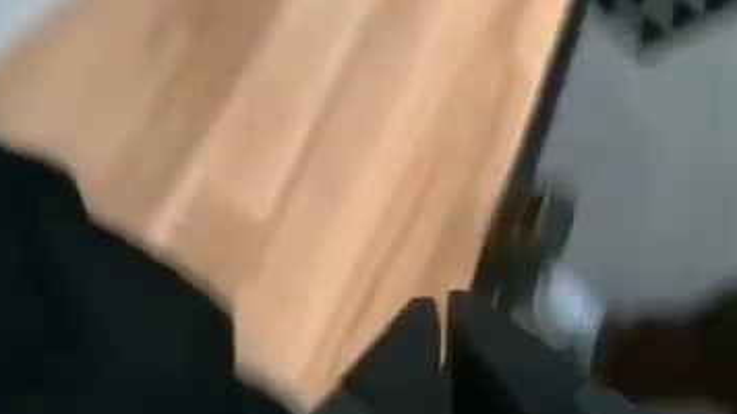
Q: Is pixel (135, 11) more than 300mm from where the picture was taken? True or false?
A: True.
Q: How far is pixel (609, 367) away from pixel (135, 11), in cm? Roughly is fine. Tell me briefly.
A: The segment joining pixel (609, 367) and pixel (135, 11) has a length of 102cm.
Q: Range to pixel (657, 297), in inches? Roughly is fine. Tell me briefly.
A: Pixel (657, 297) is at a depth of 58in.
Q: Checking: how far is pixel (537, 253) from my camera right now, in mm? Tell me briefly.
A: The distance from the camera to pixel (537, 253) is 422mm.
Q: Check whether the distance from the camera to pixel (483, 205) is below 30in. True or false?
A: True.
